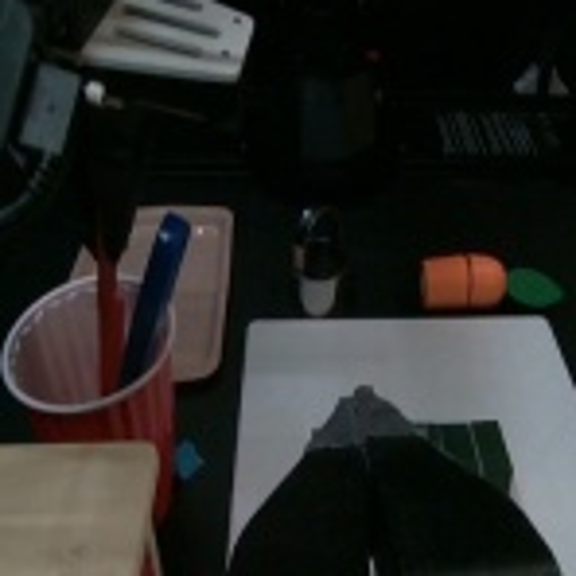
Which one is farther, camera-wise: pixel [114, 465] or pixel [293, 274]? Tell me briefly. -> Pixel [293, 274] is farther.
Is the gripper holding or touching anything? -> Its tips are right at a dark green object on the white board, but I can't tell whether it's actually gripping it.
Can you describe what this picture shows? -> A dim view of a dark tabletop shows a gripper over a white board with a green object on it, surrounded by a red cup holding long-handled items, an orange toy with a green leaf-like end, a pinkish tray and other odds and ends.
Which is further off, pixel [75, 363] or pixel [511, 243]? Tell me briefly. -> Pixel [511, 243] is farther.
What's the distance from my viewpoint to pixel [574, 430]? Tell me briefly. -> It's 447 mm away.
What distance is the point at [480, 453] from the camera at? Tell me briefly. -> Approximately 390 mm.
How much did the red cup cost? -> I can't tell the cup's price from a photo.
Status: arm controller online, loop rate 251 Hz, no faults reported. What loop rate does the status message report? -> The reported loop rate is 251 Hz.
